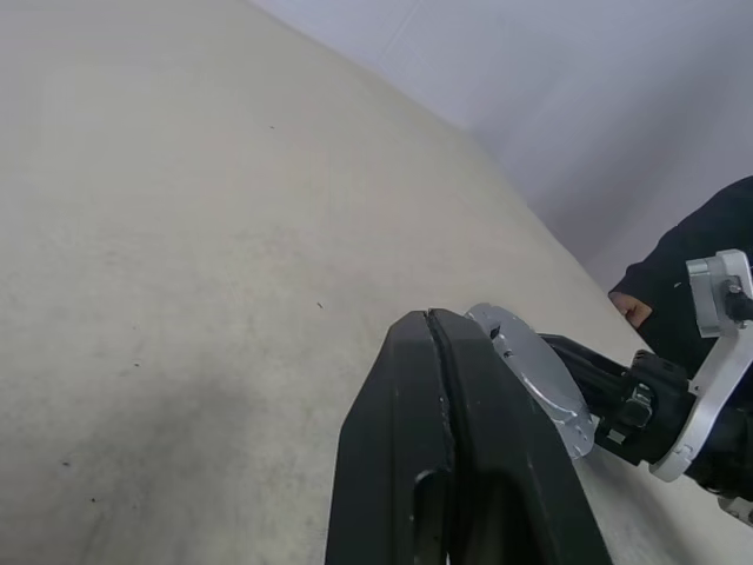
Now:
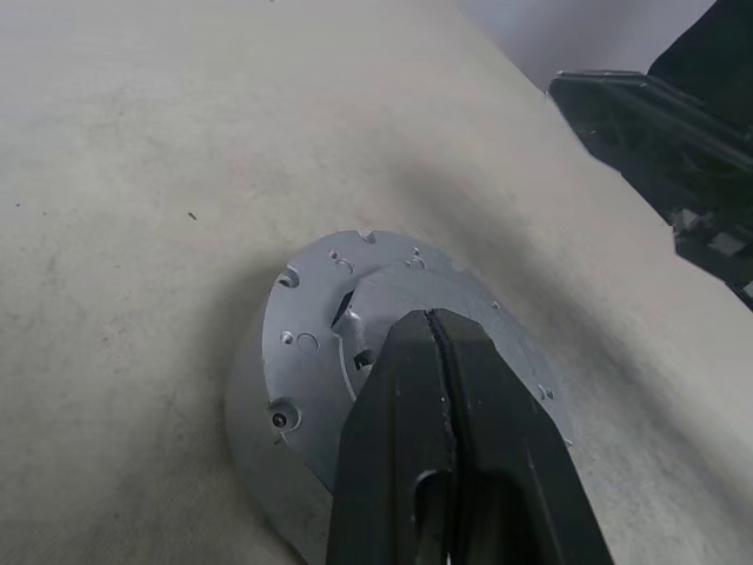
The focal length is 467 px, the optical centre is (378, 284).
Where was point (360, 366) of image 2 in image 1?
hidden
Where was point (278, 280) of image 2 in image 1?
hidden
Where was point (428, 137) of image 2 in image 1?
[473, 274]
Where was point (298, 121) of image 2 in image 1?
[383, 252]
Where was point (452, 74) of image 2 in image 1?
[493, 228]
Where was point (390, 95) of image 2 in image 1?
[446, 240]
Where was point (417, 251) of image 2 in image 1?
hidden
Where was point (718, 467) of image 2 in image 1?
out of view
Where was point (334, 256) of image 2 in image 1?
hidden
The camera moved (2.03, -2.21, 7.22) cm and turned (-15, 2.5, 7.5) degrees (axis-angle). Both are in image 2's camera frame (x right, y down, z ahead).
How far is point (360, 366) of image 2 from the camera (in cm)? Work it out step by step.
Match in image 1: hidden, so can't triangulate
Depth by eye: about 10.7 cm
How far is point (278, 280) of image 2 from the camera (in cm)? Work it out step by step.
Match in image 1: hidden, so can't triangulate
Depth by eye: about 11.3 cm
